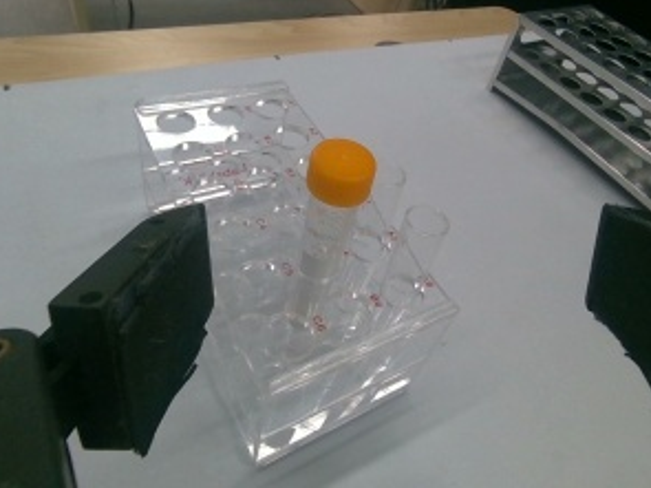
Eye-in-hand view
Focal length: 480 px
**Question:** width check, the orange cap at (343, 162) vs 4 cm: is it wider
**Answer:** no

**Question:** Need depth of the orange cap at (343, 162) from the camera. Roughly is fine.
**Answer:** 15 cm

